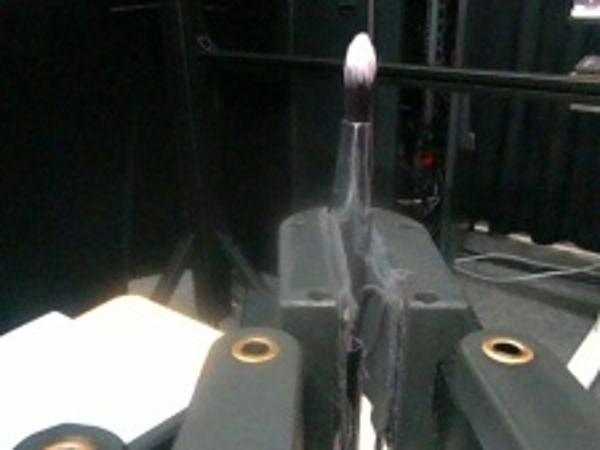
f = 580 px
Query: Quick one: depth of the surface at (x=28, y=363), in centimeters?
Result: Approximately 54.9 cm.
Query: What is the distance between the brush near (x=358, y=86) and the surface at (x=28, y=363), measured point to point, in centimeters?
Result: Estimated: 55.3 cm.
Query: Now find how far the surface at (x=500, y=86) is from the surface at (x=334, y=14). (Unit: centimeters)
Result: Looks like 61.5 cm.
